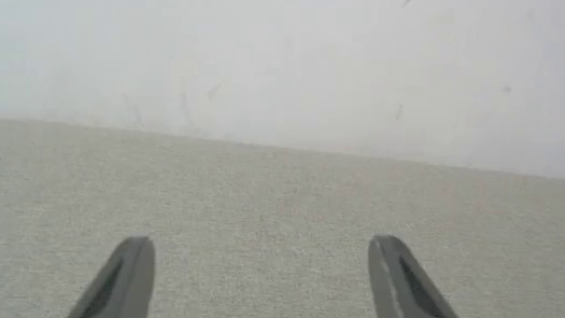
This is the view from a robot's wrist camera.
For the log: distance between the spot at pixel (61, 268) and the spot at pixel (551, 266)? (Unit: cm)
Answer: around 33.3 centimetres
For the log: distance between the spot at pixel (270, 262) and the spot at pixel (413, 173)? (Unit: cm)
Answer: around 20.4 centimetres
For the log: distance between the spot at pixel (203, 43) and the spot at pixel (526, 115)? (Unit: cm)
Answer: around 41.0 centimetres
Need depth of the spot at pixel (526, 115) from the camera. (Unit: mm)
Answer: around 672 millimetres
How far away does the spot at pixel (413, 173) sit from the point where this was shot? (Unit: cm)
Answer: around 49.2 centimetres
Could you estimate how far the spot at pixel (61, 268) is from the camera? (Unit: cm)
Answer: around 32.0 centimetres
